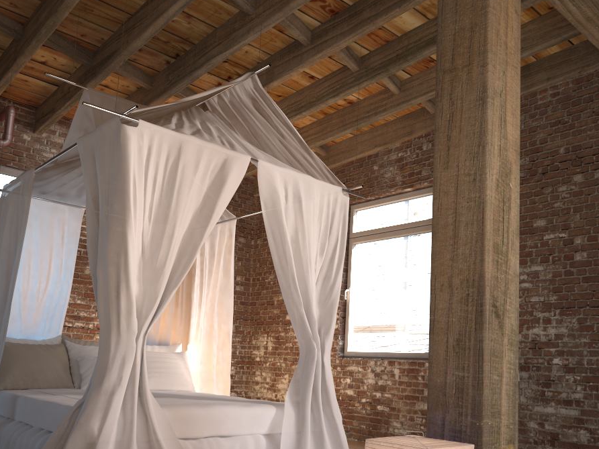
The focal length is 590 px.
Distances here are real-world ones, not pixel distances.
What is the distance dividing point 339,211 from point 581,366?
2.33 meters

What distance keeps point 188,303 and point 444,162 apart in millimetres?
3867

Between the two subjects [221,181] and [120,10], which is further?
[120,10]

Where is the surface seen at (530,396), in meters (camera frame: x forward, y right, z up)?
(4.85, 1.96, -1.45)

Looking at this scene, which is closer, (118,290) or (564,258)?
(118,290)

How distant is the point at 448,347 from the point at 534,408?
111 inches

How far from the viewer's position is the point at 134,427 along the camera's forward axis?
3.05 meters

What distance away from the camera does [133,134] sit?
3.36 meters

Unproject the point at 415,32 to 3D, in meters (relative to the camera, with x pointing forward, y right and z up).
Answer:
(5.02, 0.94, 1.56)

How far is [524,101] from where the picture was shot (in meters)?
5.52

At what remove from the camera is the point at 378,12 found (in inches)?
178

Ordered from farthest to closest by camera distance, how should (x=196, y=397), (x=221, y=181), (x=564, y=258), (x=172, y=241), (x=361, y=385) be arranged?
(x=361, y=385)
(x=564, y=258)
(x=196, y=397)
(x=221, y=181)
(x=172, y=241)

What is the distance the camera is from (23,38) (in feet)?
16.7

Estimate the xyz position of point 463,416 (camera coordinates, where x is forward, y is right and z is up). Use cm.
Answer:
(240, 69, -80)

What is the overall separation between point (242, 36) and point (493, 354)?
332 cm

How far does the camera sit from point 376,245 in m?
6.65

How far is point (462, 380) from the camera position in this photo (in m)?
2.44

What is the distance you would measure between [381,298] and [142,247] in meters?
3.60

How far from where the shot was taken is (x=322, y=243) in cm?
428

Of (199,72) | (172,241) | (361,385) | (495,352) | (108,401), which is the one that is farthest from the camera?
(361,385)

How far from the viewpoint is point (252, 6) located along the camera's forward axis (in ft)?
15.4

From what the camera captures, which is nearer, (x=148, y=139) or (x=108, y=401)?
(x=108, y=401)

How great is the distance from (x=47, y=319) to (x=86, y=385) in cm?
74
